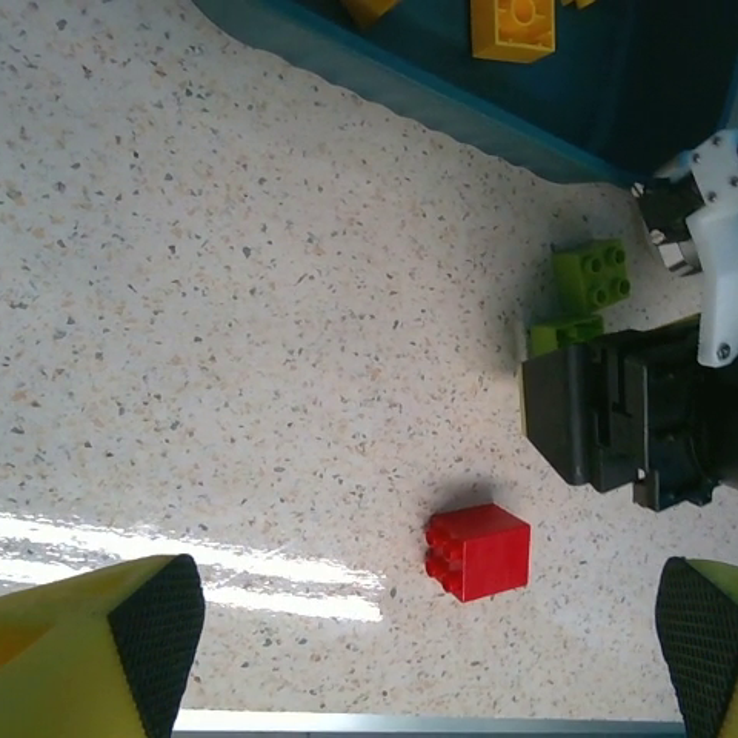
<question>Which is in closer range of the fingertips, the red lego at pixel (477, 557) or the green lego at pixel (591, 272)? Use a full sentence.</question>
<answer>Between the green lego at pixel (591, 272) and the red lego at pixel (477, 557), the end-of-arm tool is nearest to the red lego.</answer>
